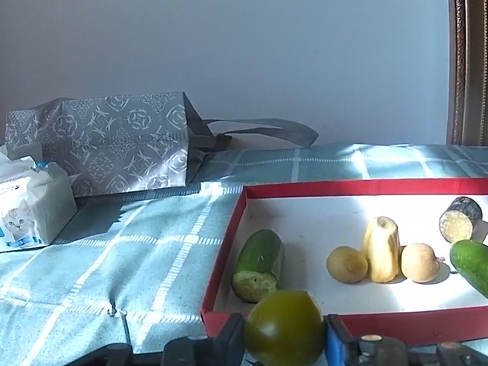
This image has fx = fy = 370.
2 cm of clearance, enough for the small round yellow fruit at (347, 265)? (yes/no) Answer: No
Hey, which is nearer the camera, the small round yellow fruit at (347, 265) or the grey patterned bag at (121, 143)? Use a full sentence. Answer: Measured from the camera, the closer of the small round yellow fruit at (347, 265) and the grey patterned bag at (121, 143) is the small round yellow fruit.
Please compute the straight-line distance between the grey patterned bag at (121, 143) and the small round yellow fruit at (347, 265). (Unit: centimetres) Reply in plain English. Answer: Straight-line distance, the grey patterned bag at (121, 143) to the small round yellow fruit at (347, 265): 33.6 cm.
